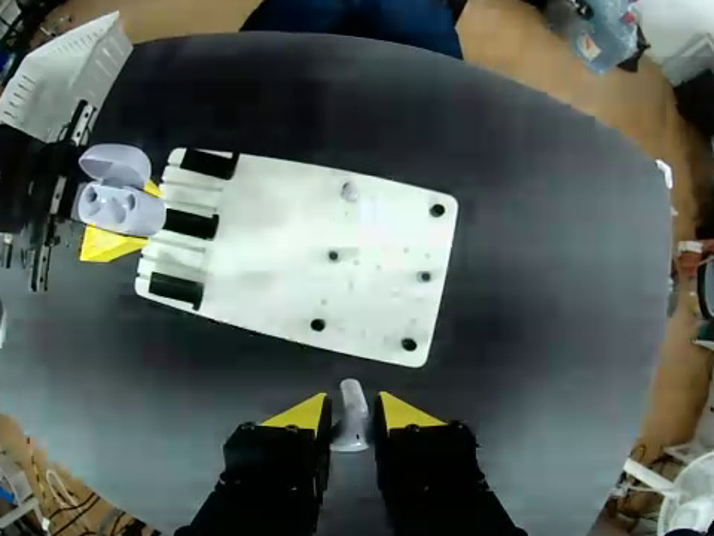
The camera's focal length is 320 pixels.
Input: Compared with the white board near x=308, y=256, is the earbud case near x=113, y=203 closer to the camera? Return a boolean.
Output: True
